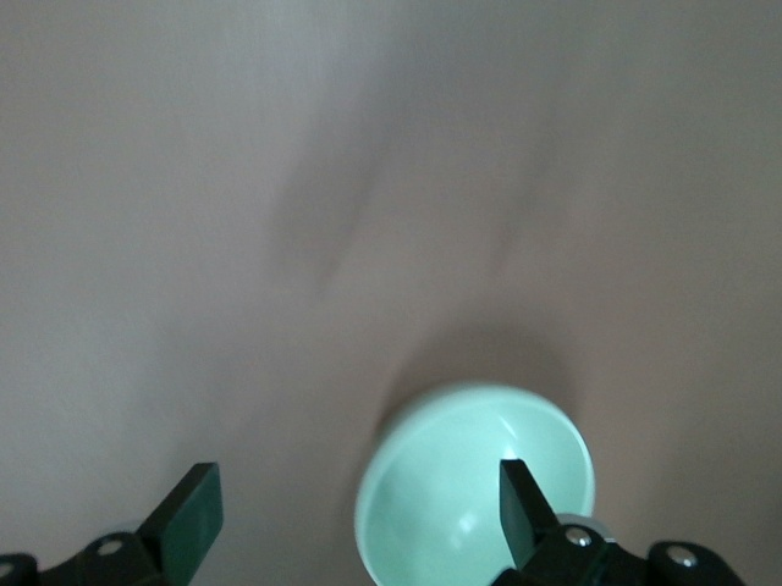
camera view, up or down, to get the fingers pointed at the green bowl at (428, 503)
Answer in a sentence.
Go down.
The gripper must shift which way to line up with the green bowl, left or right? Tell me briefly.
Right for the green bowl.
What's the approach-axis offset to the green bowl from the fingertips? Report lengths in cm. Tell me briefly.
Roughly 9.8 cm ahead of the tips.
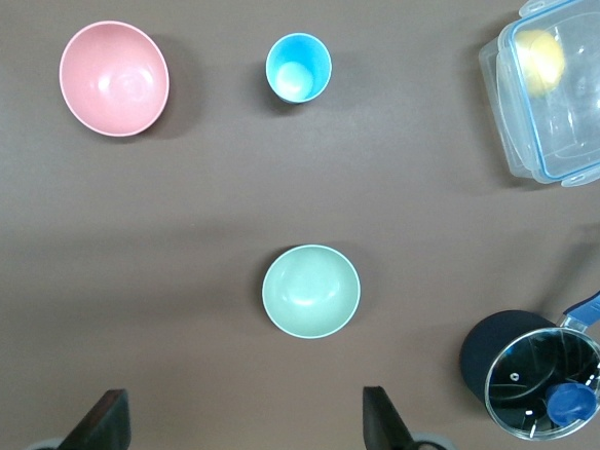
The gripper must shift which way to line up with the green bowl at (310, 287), left or right? Tell me briefly.
Right for the green bowl.
What's the approach-axis offset to the green bowl from the fingertips? Report lengths in cm. Tell me briefly.
Roughly 42.9 cm ahead of the tips.
